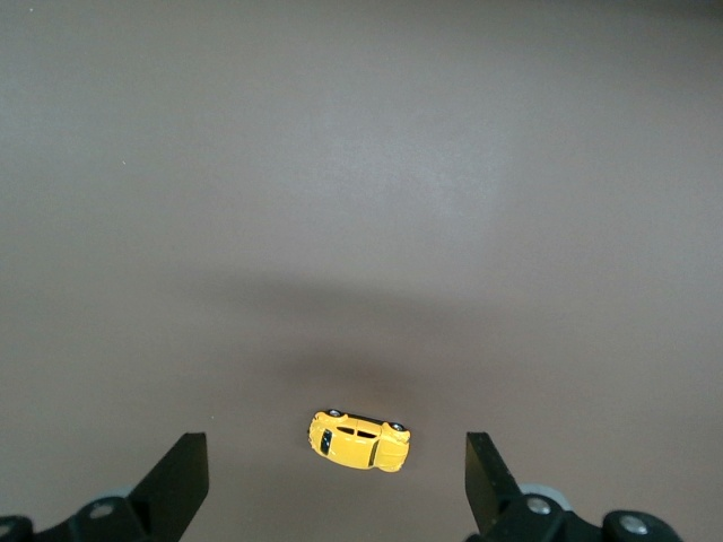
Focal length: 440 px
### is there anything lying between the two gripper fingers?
yes, there's something sitting between them.

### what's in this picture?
a small yellow toy car sits on a plain grey surface between two black gripper fingers.

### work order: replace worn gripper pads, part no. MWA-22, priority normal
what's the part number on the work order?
the part number is MWA-22.

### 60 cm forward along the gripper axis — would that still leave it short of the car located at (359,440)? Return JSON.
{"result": false}

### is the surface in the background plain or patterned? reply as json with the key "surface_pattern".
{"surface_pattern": "plain"}

